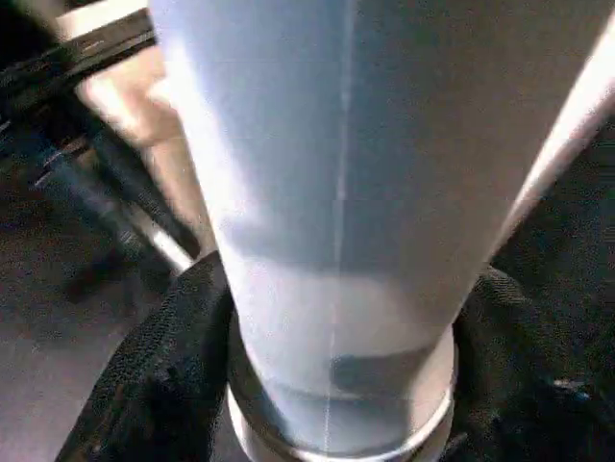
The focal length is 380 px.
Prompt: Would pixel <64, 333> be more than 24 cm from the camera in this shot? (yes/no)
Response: No.

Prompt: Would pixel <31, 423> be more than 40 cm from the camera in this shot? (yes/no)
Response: No.

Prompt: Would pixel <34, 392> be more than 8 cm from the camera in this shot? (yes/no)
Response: Yes.

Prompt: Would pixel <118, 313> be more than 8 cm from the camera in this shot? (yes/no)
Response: Yes.

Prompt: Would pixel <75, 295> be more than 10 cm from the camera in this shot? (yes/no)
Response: Yes.

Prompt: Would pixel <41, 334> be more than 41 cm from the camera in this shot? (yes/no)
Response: No.

